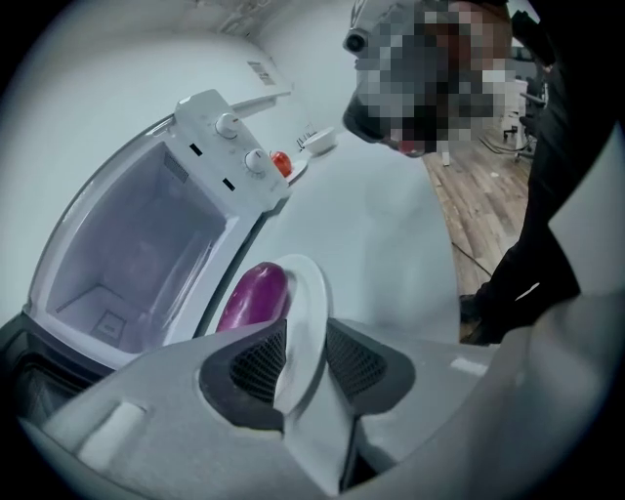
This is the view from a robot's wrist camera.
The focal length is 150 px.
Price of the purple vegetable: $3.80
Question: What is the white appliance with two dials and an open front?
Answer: A microwave oven

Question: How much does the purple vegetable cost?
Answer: The purple vegetable costs $3.80.

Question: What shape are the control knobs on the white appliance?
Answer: Round

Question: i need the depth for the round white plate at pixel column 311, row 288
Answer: 0.140 meters.

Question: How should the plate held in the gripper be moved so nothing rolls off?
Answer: Keep it level and move slowly

